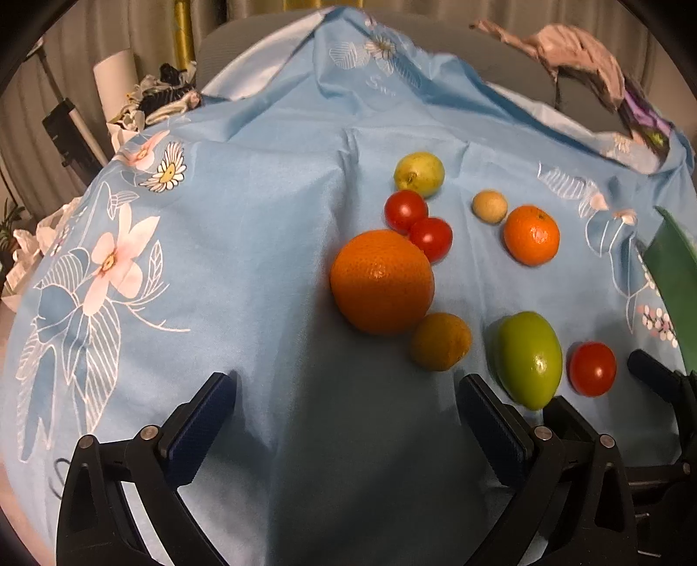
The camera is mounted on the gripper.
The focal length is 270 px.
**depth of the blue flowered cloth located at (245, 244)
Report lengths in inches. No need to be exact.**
6 inches

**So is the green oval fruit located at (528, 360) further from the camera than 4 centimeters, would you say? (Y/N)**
Y

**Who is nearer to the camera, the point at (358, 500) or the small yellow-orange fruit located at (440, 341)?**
The point at (358, 500)

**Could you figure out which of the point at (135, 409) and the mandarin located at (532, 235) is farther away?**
The mandarin located at (532, 235)

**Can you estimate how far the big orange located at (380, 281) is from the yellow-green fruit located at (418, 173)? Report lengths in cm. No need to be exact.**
11 centimeters

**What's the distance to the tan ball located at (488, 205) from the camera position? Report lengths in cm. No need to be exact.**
16 centimeters

